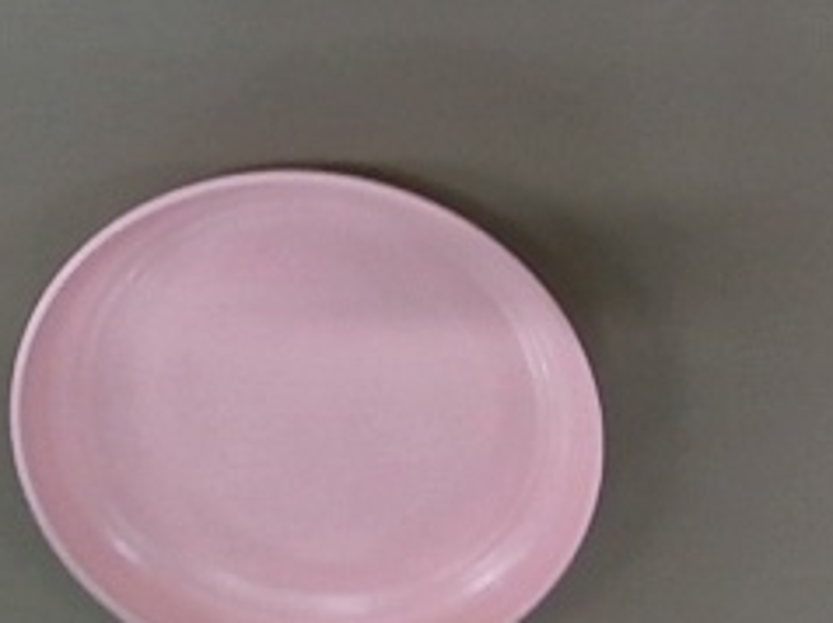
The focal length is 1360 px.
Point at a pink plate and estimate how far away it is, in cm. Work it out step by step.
Pixel: (313, 421)
Edge pixels: (12, 428), (600, 428)
Span in the image = 600 - 12 = 588 px
Physical span: about 19.7 cm
Distance = focal length * physical span / span in the image = 1360 * 19.7 / 588 = 45.6 cm
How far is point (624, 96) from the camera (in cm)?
43.3
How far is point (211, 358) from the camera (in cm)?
46.8
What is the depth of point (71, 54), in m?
0.43
